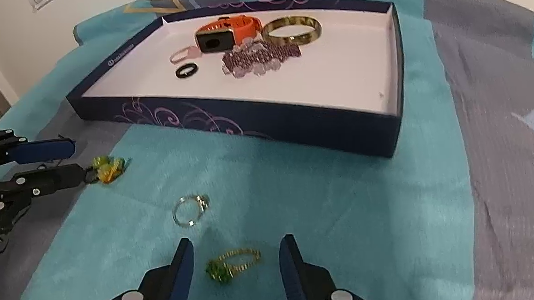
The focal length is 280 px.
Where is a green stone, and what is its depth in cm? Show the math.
Position in the image: (231, 265)
Endpoints: (210, 278), (251, 249)
Size in pixels = √((251 - 210)² + (278 - 249)²) = 50 px
Actual size ≈ 2.4 cm
Depth = focal length × actual size / size in pixels = 280 × 2.4 / 50 = 13.4 cm
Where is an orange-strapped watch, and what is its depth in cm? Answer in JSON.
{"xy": [220, 34], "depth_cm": 25.3}
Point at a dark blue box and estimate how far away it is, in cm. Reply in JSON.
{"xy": [326, 129], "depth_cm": 14.8}
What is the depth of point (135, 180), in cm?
18.7
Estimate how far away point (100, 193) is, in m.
0.190
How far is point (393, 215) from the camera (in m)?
0.123
